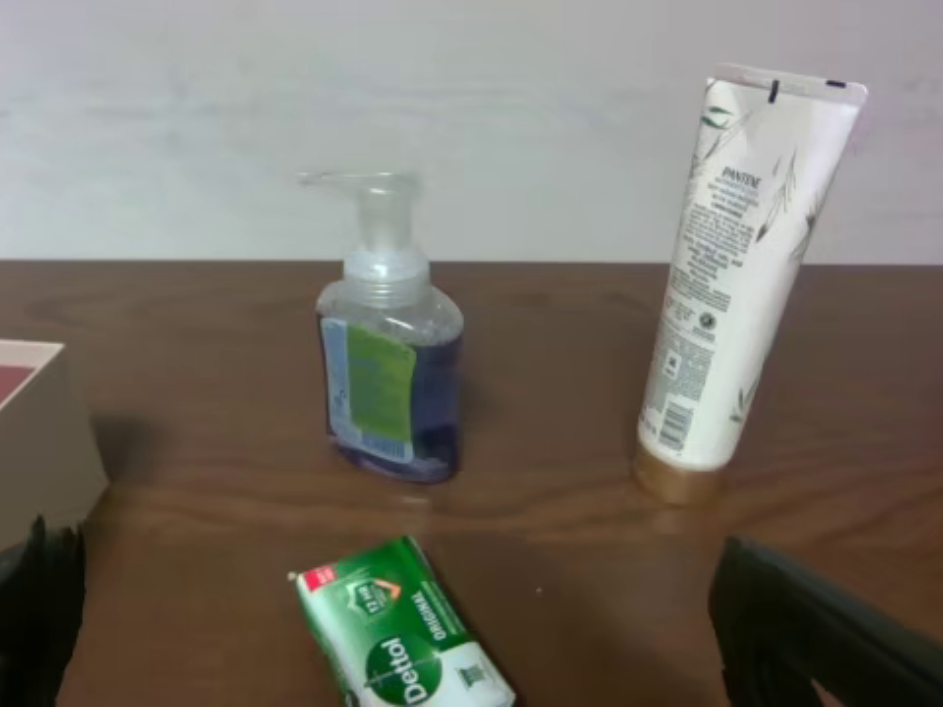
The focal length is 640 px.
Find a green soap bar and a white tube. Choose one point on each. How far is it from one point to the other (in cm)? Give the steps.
Green soap bar: at (401, 629), depth ≈ 24.1 cm
White tube: at (735, 275), depth ≈ 26.9 cm
Difference across the image ≈ 19.8 cm
Depth difference = 26.9 − 24.1 = 2.8 cm
Distance = √(difference across the image² + depth difference²) = √(19.8² + 2.8²) = 20.0 cm
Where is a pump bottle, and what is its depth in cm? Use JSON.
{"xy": [386, 354], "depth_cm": 30.9}
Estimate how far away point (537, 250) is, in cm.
60.6
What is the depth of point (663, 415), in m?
0.319
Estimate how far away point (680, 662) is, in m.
0.259
